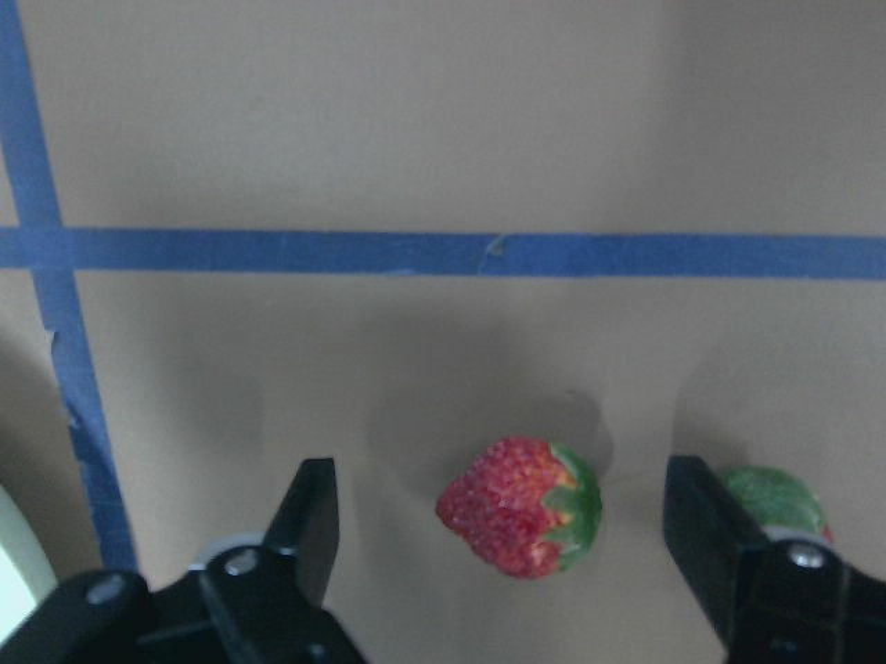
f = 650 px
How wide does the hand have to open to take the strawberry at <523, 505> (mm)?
30
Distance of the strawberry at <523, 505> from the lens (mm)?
136
